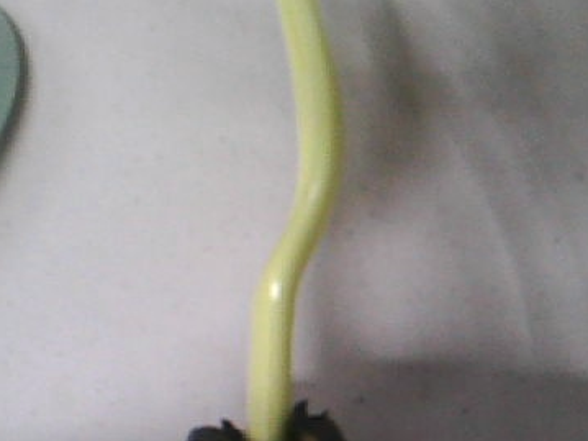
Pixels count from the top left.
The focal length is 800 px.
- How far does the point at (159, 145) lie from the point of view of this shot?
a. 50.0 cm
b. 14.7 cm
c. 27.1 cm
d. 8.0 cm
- b
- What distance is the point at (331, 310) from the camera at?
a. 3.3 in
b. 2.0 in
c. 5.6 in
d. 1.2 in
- c
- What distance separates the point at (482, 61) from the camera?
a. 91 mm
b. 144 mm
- b
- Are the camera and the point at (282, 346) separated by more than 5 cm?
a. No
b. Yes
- b
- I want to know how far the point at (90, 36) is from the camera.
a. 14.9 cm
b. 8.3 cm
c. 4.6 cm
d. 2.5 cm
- a
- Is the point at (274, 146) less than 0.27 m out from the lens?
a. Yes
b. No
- a
